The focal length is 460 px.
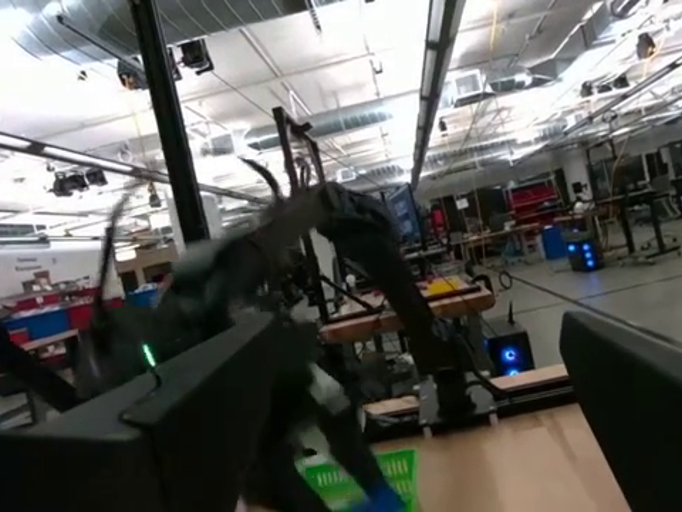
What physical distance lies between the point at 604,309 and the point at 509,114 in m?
2.761

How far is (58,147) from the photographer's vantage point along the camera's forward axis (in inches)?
177.45

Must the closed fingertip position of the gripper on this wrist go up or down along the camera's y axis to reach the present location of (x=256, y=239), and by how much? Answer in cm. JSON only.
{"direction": "up", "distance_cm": 3.1}

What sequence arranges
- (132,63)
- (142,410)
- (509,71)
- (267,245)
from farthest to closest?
(509,71) > (132,63) > (267,245) > (142,410)

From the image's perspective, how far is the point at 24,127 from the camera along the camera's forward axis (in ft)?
13.561

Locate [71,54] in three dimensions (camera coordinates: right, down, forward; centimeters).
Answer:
(-158.8, -119.3, 286.0)

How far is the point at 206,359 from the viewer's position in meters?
0.082

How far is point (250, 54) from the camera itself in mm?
3990

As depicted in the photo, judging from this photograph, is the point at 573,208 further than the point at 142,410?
Yes

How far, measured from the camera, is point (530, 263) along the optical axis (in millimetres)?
5761

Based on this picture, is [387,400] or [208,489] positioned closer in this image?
[208,489]

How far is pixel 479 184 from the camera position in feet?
18.343

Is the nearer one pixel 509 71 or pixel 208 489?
pixel 208 489

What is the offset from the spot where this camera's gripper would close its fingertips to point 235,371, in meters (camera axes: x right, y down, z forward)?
(-0.039, 0.003, -0.023)

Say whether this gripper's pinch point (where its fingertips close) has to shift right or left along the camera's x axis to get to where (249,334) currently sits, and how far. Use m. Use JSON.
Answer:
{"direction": "left", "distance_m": 0.038}

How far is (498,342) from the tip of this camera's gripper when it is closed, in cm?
264.9

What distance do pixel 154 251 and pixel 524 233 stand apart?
440.1 centimetres

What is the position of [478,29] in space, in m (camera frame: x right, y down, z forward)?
(1.276, -2.108, 4.149)

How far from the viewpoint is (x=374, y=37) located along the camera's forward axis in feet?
13.107

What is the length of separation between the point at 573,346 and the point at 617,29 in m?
5.370

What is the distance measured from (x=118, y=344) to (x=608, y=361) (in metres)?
0.309

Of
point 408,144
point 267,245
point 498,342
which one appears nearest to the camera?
point 267,245

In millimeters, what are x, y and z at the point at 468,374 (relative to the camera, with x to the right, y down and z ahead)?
(214, 199, 758)

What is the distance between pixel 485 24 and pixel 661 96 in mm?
2707

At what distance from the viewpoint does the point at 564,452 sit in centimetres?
56.6

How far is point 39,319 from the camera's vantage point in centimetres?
360.4

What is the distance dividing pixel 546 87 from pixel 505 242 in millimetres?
1906
